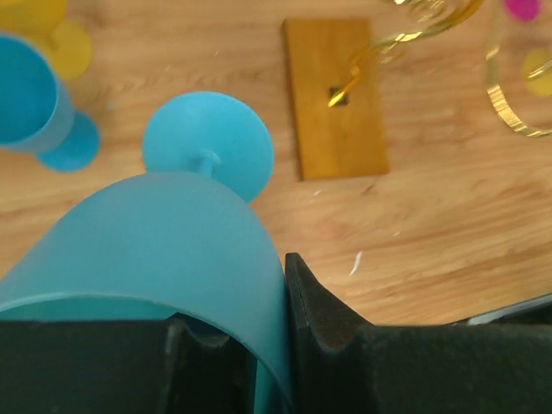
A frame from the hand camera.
How far is the spot at pixel (x=154, y=194) from where the picture was taken? Report lengths in cm. A rough figure will do.
11cm
Which is at less depth: the spot at pixel (x=297, y=107) or the spot at pixel (x=498, y=214)?
The spot at pixel (x=297, y=107)
The spot at pixel (x=153, y=142) vs the spot at pixel (x=279, y=193), which is nearer the lens?
The spot at pixel (x=153, y=142)
Depth check: is the spot at pixel (x=387, y=105) in front of the spot at pixel (x=99, y=129) from the camera's point of view? Reply YES or NO.
NO
In the actual world, the spot at pixel (x=153, y=142) is how far from the spot at pixel (x=297, y=107)? Report lengths in cm. A rough figure will do.
31cm
What's the spatial distance between the spot at pixel (x=387, y=105) and the spot at pixel (x=154, y=194)? Report lengths in cm. A rough figure will do.
50cm
What is the distance between the spot at pixel (x=99, y=129) and the spot at pixel (x=498, y=214), measured point to point? Report lengths in cm. A rough figure will do.
56cm
